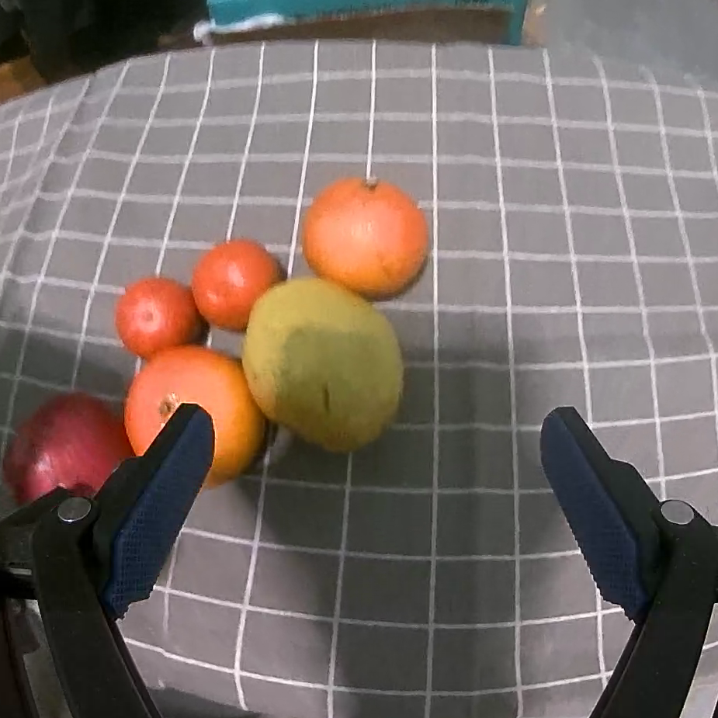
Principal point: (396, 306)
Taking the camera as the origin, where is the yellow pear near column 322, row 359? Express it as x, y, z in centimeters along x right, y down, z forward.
[-2.1, 2.7, 18.0]
